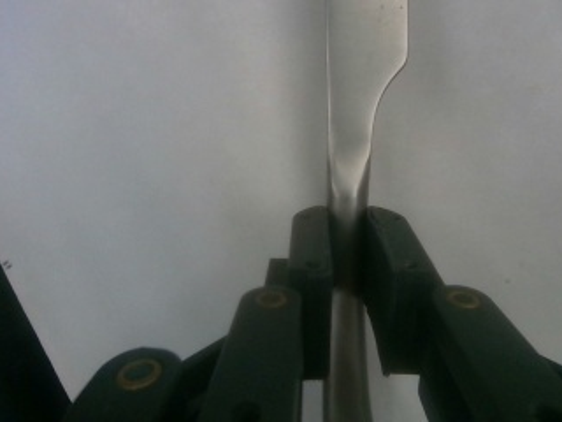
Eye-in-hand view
range to the knife @ (360, 87) = 3.4 in
3D dist the knife @ (360, 87) to the point at (299, 80) = 1.9 in
distance between the point at (554, 343) and the point at (390, 247) = 3.6 in
the point at (294, 167) distance from viewpoint = 5.1 in
the point at (445, 169) camera depth = 4.9 in
the point at (517, 283) vs the point at (390, 247) closest = the point at (390, 247)
